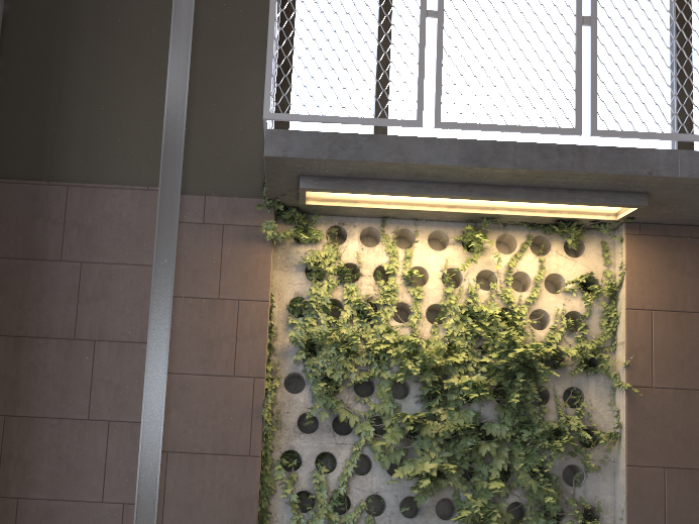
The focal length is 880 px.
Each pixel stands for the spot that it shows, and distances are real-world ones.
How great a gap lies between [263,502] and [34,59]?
3.29 metres

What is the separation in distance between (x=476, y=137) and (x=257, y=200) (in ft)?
5.21

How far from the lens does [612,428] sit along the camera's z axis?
580cm

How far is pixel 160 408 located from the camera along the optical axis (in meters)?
2.37

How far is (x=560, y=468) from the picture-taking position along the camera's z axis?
5.70 m

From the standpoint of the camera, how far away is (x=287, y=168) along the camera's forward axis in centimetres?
523

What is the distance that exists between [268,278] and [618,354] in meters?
2.34

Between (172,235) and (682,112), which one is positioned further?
(682,112)

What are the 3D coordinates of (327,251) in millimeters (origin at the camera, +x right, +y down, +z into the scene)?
(-150, -63, 5939)

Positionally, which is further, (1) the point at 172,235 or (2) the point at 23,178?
(2) the point at 23,178

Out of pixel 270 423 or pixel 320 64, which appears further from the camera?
pixel 320 64

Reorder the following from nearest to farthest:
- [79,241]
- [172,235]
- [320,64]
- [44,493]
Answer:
[172,235] < [44,493] < [79,241] < [320,64]

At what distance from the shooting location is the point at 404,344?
18.7 ft

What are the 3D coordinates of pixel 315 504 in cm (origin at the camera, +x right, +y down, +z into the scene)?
(-21, 154, 551)

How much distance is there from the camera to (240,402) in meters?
5.54

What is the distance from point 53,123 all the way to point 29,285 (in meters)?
1.09

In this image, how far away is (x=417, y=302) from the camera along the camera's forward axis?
19.4 feet

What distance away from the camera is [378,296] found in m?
5.93

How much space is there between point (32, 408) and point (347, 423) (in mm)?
2040

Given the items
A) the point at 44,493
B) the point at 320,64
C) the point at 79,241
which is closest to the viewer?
the point at 44,493

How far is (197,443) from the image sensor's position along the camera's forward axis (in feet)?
17.9

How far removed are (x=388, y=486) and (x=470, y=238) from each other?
169 cm

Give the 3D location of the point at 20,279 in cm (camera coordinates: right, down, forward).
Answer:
(-209, 10, 553)
